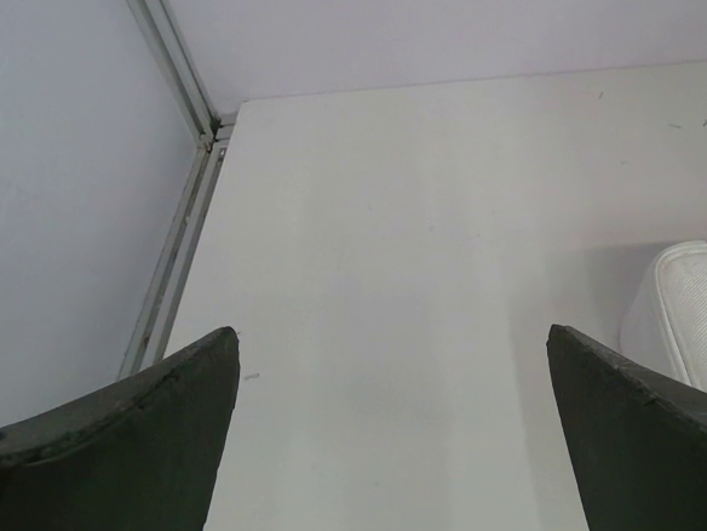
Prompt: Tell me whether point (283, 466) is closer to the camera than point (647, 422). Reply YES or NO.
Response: NO

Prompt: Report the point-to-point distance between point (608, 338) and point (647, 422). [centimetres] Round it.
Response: about 35 cm

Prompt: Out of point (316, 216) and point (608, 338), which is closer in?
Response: point (608, 338)

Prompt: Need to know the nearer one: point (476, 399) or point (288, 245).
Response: point (476, 399)

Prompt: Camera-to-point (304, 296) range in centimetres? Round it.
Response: about 48 cm

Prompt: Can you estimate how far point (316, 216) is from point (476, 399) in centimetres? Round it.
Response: about 25 cm

